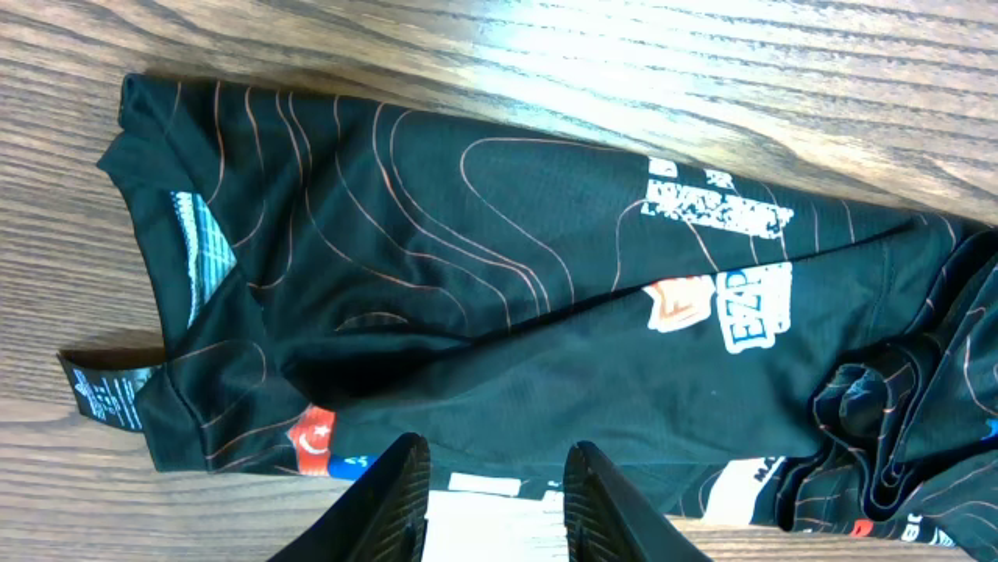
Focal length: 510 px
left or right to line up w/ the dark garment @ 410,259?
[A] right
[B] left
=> B
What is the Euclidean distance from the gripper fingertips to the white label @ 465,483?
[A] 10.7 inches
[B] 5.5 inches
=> B
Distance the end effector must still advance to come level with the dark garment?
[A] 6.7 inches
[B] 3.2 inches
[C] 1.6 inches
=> B
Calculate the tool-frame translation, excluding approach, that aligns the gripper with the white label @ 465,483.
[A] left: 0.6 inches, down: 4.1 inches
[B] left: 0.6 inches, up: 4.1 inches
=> A
